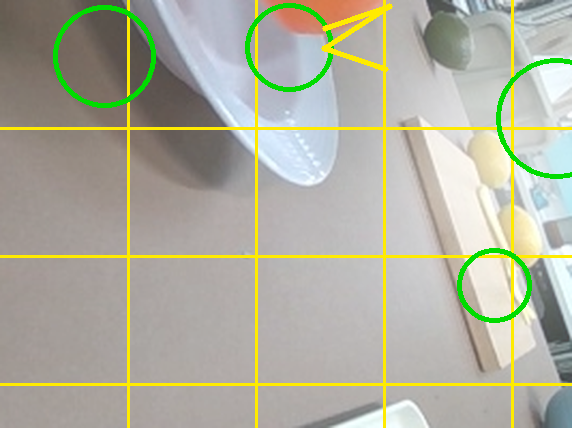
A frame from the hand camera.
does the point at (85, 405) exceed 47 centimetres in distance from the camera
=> no
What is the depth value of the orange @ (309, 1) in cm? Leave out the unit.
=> 33.7
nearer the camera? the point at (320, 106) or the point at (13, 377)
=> point at (13, 377)
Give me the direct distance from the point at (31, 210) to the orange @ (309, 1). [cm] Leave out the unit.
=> 16.2
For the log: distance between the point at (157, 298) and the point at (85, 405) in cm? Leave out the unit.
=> 6.0
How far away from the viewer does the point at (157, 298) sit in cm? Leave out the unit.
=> 28.0
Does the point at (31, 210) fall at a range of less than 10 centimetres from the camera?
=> no
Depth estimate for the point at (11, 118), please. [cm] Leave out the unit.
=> 22.8
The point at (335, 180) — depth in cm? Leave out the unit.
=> 52.9
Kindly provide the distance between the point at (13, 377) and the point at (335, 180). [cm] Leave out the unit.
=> 34.7
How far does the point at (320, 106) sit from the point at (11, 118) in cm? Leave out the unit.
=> 21.1
